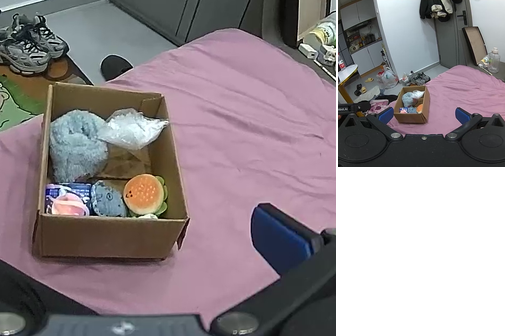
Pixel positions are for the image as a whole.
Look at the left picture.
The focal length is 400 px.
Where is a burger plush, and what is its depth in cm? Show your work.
Position in the image: (145, 194)
Edge pixels: (122, 194), (166, 197)
Span in pixels = √((166 - 122)² + (197 - 194)²) = 44 px
True span ≈ 5.2 cm
Distance = focal length · true span / span in pixels = 400 · 5.2 / 44 = 47.3 cm
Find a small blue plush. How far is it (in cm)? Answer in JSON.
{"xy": [108, 199], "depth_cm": 44.5}
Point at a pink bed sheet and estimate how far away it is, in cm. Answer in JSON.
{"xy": [287, 140], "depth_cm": 62.7}
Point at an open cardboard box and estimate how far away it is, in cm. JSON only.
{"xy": [110, 240], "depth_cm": 38.8}
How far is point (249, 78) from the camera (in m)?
0.738
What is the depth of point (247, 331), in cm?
5.8
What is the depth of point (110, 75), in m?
1.387
